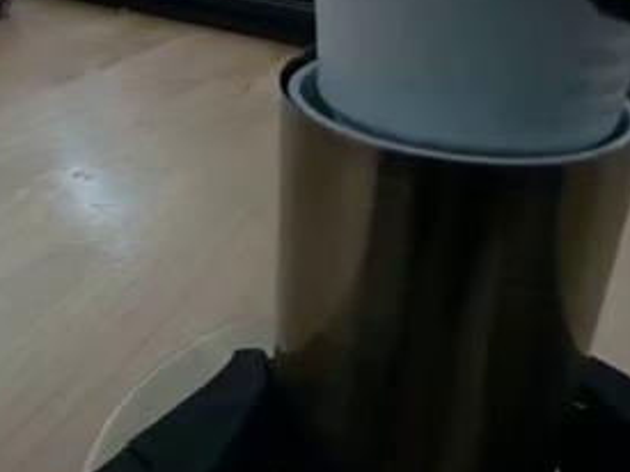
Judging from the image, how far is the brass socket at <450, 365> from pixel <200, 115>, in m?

0.240

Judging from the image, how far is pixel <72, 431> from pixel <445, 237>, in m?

0.103

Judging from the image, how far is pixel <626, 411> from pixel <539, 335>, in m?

0.016

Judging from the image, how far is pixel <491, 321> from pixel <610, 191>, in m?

0.017

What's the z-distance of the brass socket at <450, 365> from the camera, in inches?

3.0

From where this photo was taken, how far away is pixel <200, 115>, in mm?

301

